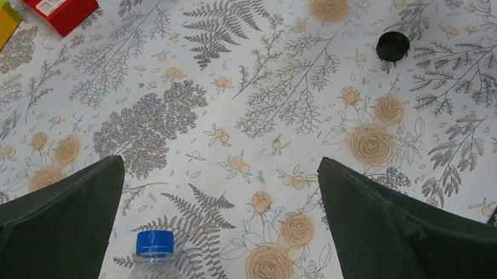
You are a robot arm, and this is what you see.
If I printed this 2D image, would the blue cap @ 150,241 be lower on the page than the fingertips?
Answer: yes
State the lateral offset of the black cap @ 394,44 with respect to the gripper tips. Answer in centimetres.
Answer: right: 17.4 cm
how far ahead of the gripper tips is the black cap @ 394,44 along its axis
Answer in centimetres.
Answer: 20.1 cm
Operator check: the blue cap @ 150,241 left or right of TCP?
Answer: left
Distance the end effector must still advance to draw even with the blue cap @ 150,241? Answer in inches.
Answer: 0.6 in
